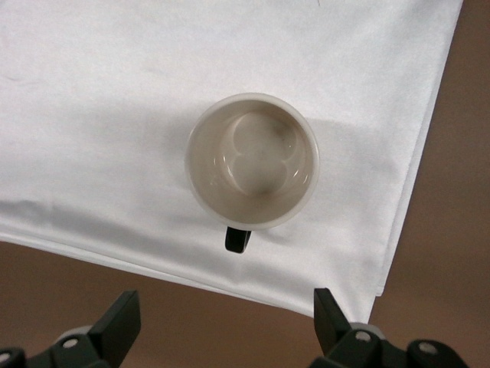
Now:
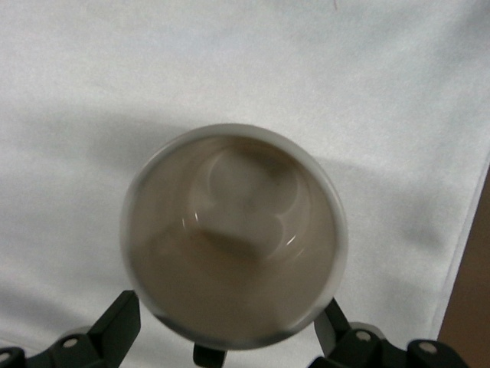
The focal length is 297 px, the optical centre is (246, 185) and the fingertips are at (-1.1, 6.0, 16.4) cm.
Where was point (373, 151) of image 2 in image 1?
[349, 108]
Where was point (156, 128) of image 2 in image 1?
[193, 100]
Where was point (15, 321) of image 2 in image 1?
[103, 240]
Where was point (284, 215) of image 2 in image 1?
[287, 161]
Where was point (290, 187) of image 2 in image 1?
[291, 140]
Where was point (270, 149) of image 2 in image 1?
[276, 111]
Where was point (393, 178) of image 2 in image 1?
[364, 126]
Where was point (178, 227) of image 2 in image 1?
[217, 170]
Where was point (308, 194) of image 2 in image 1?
[303, 144]
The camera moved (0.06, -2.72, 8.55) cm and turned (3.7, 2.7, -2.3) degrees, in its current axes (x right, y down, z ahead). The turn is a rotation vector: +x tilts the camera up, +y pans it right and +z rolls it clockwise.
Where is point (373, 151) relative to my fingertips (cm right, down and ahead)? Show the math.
Match in image 1: (349, 108)
Lens distortion: small
Corrected for the turn = (349, 108) rotated by (-3.7, -2.7, 2.3) degrees = (335, 133)
Parallax in x = 335 - 373 = -38 px
Pixels from centre = 335 - 246 = 89 px
Depth = (focal length * move right - pixels from centre * move ahead) / parallax = (297 * 0.06 - 89 * 8.55) / (-38) = (17.82 - 760.95) / (-38) = -743.13 / (-38) = 19.6 cm
Right of the camera = (x - centre x) * depth / focal length = (373 - 246) * 19.6 / 297 = 8.4 cm
Down from the camera = (y - centre y) * depth / focal length = (151 - 185) * 19.6 / 297 = -2.2 cm
From the fingertips = (right, down, depth) - fingertips = (8.4, -2.2, 19.6) - (-1.1, 6.0, 16.4) = (9.5, -8.2, 3.2) cm
Would the fingertips close on that exact spot? no
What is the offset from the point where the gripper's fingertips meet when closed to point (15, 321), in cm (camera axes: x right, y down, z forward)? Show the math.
Match in image 1: (103, 240)
Lens distortion: small
Corrected for the turn = (103, 240) rotated by (-3.7, -2.7, 2.3) degrees = (81, 255)
Parallax in x = 81 - 15 = 66 px
Pixels from centre = 81 - 246 = -165 px
Depth = (focal length * move right - pixels from centre * move ahead) / parallax = (297 * 0.06 - (-165) * 8.55) / 66 = (17.82 - (-1410.75)) / 66 = 1428.57 / 66 = 21.6 cm
Right of the camera: about -17.0 cm
Down from the camera: about 10.1 cm
From the fingertips = (right, down, depth) - fingertips = (-17.0, 10.1, 21.6) - (-1.1, 6.0, 16.4) = (-15.9, 4.1, 5.2) cm
Would the fingertips close on that exact spot? no
